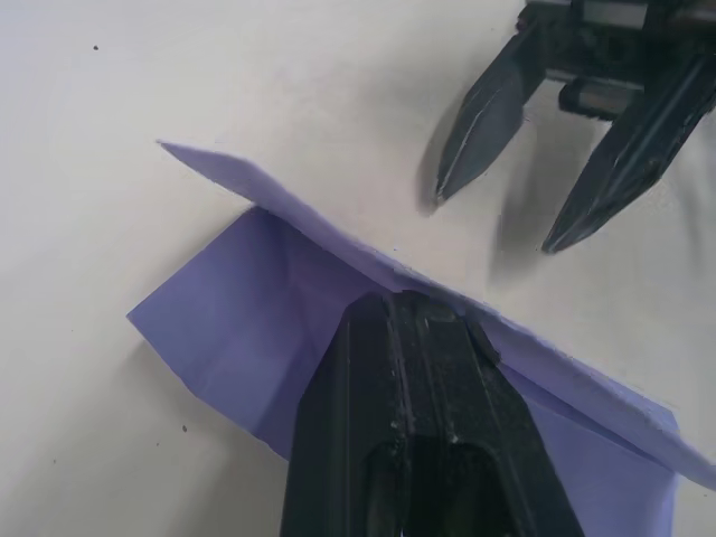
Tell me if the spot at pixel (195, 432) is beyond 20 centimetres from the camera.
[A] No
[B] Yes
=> [A] No
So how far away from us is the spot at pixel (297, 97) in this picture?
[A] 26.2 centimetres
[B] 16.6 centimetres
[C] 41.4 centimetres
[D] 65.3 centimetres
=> [B] 16.6 centimetres
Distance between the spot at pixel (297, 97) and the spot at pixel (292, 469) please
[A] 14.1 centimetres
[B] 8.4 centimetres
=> [A] 14.1 centimetres
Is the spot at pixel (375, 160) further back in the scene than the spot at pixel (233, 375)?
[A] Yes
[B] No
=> [A] Yes
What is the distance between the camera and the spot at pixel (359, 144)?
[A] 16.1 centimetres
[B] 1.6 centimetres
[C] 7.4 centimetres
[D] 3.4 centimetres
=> [A] 16.1 centimetres
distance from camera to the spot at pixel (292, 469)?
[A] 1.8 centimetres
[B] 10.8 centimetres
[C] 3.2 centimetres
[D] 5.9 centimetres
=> [D] 5.9 centimetres
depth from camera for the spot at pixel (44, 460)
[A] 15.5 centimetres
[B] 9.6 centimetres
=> [B] 9.6 centimetres
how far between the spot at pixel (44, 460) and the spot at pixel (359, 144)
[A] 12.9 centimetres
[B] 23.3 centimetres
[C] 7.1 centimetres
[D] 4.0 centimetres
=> [A] 12.9 centimetres
